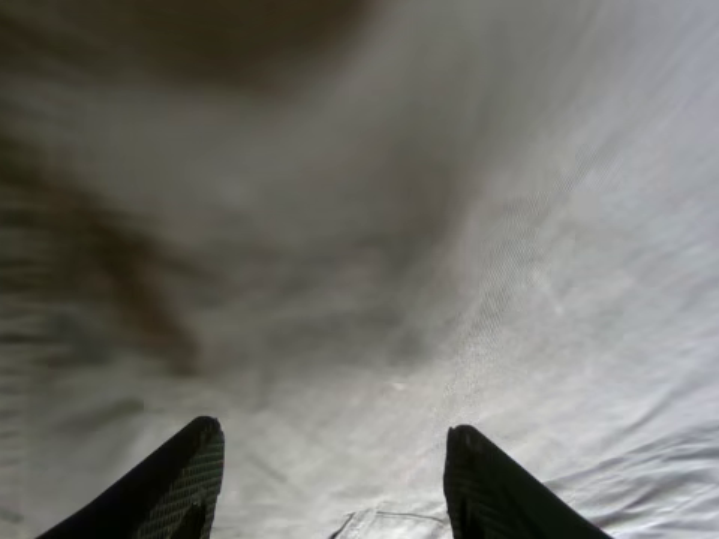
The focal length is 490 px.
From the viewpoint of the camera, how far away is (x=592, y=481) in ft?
0.65

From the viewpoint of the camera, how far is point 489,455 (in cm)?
7.8

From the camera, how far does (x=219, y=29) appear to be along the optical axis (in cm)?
6.2

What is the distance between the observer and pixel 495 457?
78 mm

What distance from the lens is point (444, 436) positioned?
15.8 cm

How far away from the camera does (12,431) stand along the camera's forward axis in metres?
0.13

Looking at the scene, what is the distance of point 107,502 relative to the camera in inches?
2.36
